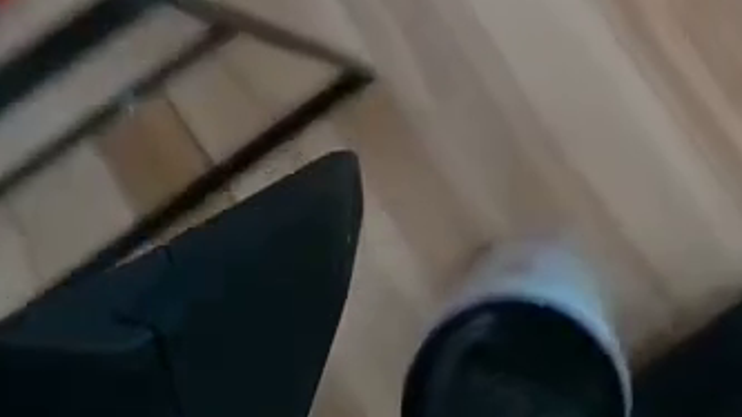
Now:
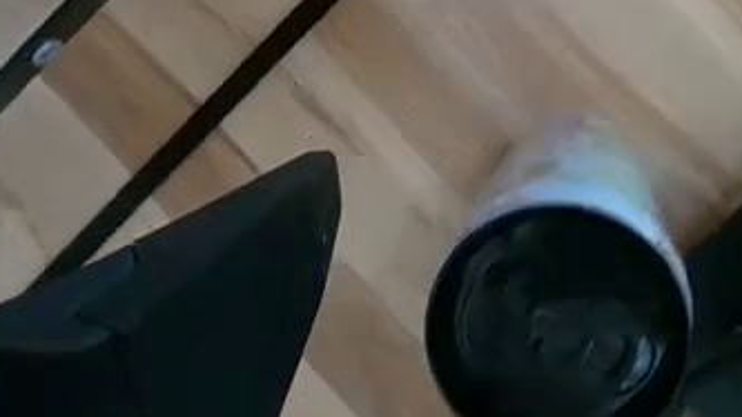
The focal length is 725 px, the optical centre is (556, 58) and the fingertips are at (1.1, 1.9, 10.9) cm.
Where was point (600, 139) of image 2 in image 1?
[571, 251]
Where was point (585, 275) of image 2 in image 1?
[542, 363]
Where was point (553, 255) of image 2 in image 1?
[519, 342]
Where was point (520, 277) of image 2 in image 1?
[489, 357]
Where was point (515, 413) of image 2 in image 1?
out of view
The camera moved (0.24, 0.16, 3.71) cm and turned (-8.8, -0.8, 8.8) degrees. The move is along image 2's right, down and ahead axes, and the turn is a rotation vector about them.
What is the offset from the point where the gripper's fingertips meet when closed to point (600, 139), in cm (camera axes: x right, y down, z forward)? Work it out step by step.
Same point in image 1: (571, 251)
Lens distortion: small
With the camera's turn undone = (571, 251) rotated by (8.8, 0.8, -8.8) degrees = (601, 131)
Parallax in y = 131 - 139 = -8 px, too small to triangulate
Depth by eye: about 27.1 cm
Right of the camera = (x - centre x) * depth / focal length = (600 - 556) * 27.1 / 725 = 1.6 cm
Down from the camera = (y - centre y) * depth / focal length = (139 - 58) * 27.1 / 725 = 3.0 cm
Offset = (right, down, depth) - fingertips = (1.6, 3.0, 27.1) - (1.1, 1.9, 10.9) = (0.5, 1.1, 16.2) cm
Between the fingers? no
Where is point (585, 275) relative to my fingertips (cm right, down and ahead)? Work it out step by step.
Same point in image 1: (542, 363)
Lens distortion: small
With the camera's turn undone = (542, 363) rotated by (8.8, 0.8, -8.8) degrees = (589, 237)
Parallax in y = 237 - 275 = -38 px
Pixels from centre = 237 - 58 = 179 px
Depth = (focal length * move down - pixels from centre * move ahead) / parallax = (725 * 0.16 - 179 * 3.71) / (-38) = (116 - 664.09) / (-38) = -548.09 / (-38) = 14.4 cm
Right of the camera = (x - centre x) * depth / focal length = (585 - 556) * 14.4 / 725 = 0.6 cm
Down from the camera = (y - centre y) * depth / focal length = (275 - 58) * 14.4 / 725 = 4.3 cm
Offset = (right, down, depth) - fingertips = (0.6, 4.3, 14.4) - (1.1, 1.9, 10.9) = (-0.5, 2.4, 3.5) cm
Between the fingers? no
